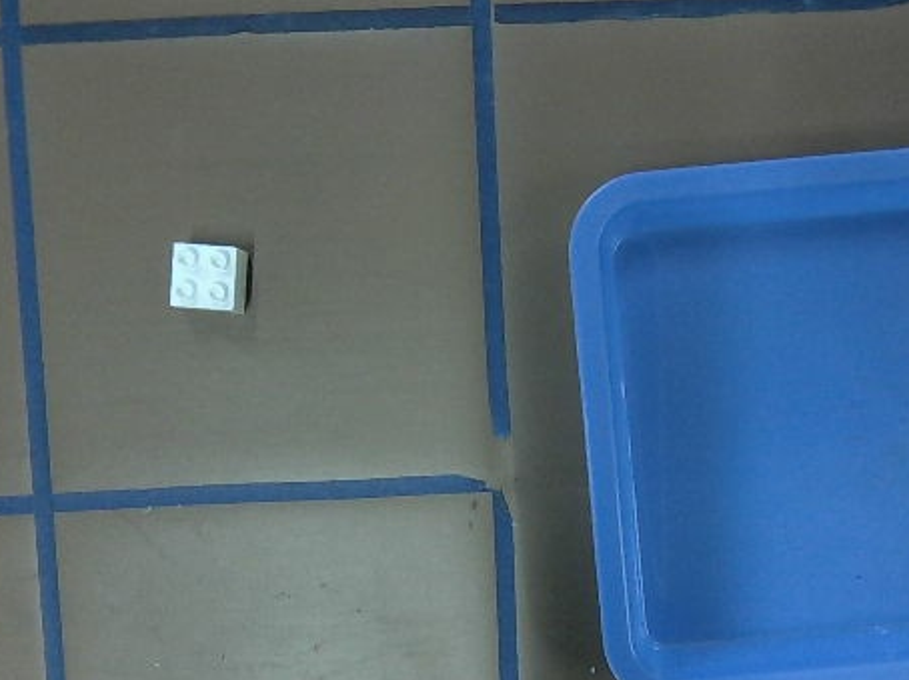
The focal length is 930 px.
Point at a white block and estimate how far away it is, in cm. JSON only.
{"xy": [209, 271], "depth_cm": 46.4}
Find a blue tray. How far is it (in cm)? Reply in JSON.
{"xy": [867, 369], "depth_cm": 48.3}
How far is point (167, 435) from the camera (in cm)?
48.5
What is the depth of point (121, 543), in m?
0.49
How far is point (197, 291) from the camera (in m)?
0.46
